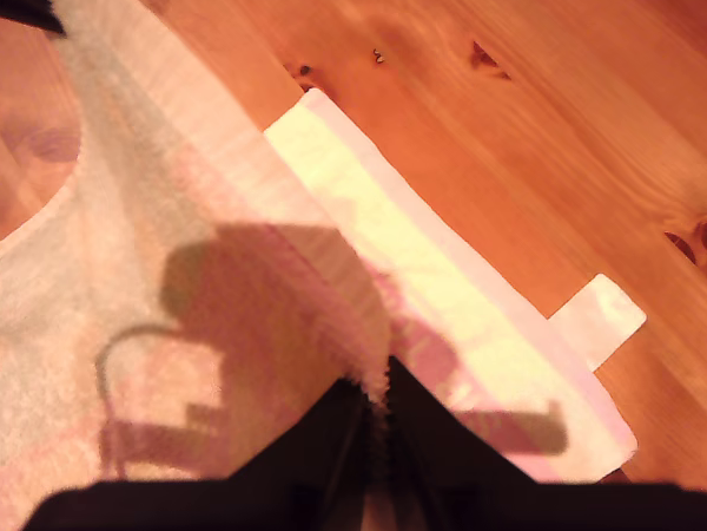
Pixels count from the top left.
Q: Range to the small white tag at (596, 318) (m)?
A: 0.241 m.
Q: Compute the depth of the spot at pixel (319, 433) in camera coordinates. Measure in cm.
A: 9.3 cm.
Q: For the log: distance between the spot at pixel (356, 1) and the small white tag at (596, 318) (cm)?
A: 20.8 cm.
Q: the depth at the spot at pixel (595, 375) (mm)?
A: 235 mm.
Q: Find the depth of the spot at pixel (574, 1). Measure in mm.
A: 292 mm.
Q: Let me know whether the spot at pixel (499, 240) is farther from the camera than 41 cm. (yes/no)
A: No.
